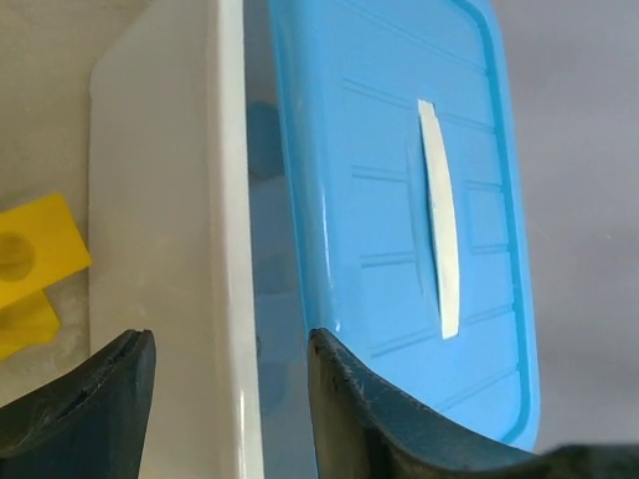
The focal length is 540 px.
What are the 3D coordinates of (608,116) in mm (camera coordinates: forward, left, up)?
(584, -293, 126)

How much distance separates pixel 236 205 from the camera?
213 millimetres

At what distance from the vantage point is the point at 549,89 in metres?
0.604

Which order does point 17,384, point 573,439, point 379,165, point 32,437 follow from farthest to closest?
point 573,439 > point 17,384 > point 379,165 > point 32,437

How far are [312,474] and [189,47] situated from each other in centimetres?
19.4

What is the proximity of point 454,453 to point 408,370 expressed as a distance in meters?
0.204

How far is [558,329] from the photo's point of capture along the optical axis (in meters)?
0.716

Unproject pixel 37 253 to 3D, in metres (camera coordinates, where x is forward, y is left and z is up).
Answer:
(0.231, 0.129, -0.006)

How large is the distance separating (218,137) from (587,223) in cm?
54.8

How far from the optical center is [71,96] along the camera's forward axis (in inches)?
13.71

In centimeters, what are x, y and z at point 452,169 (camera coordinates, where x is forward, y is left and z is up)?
(32.9, -7.7, 4.1)

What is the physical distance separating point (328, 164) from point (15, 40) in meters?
0.241

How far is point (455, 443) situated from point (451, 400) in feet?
0.791

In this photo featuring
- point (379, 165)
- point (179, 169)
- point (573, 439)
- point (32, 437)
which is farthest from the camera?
point (573, 439)

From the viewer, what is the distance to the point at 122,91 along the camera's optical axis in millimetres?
304

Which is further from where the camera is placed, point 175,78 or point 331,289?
point 175,78

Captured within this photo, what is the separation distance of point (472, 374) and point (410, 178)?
0.409 ft

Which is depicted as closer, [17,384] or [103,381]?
[103,381]

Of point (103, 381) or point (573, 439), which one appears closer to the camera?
point (103, 381)

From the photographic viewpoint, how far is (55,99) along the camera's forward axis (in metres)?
0.339

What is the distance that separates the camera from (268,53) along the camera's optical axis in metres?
0.247

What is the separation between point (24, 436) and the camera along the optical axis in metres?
0.070

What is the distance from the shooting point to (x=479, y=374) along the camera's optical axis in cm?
33.4
